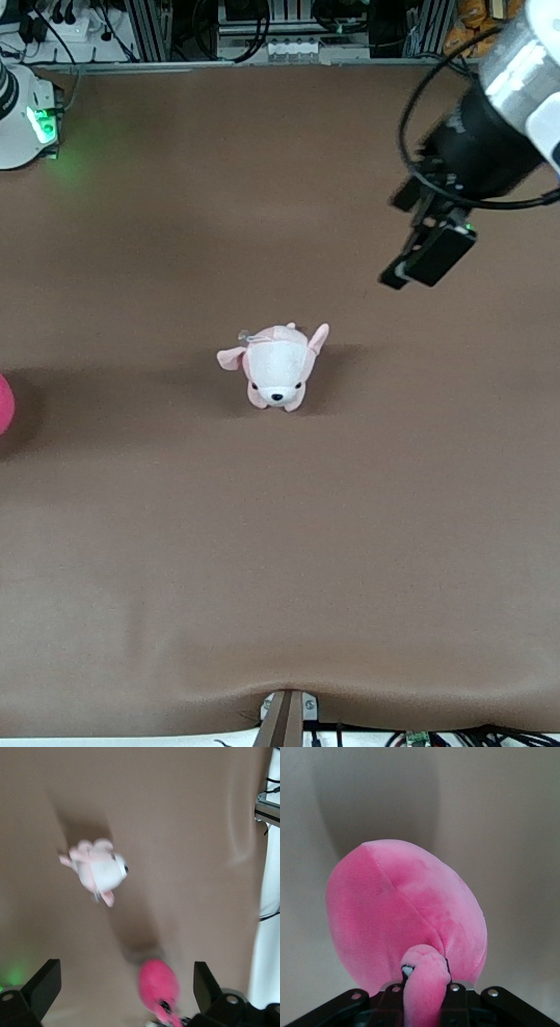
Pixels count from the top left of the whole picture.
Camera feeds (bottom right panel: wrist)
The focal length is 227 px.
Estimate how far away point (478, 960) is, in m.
0.16
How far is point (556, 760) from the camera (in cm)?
38.8
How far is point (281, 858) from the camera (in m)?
0.28
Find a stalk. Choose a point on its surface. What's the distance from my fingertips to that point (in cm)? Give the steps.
Where the fingertips would meet: at (429, 970), depth ≈ 16.4 cm
Stalk: at (426, 980), depth ≈ 11.0 cm
Ahead = object depth - fingertip depth = 11.0 - 16.4 = -5.4 cm
Right of the fingertips ≈ 0.2 cm
Down from the fingertips ≈ -1.4 cm
Distance = √(ahead² + right² + down²) = √((-5.4)² + 0.2² + (-1.4)²) = 5.6 cm
